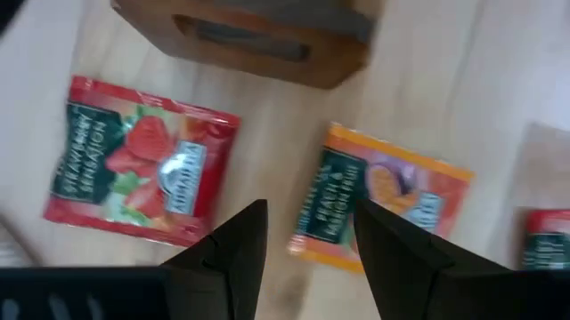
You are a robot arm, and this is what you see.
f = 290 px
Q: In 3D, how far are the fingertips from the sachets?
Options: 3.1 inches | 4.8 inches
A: 3.1 inches
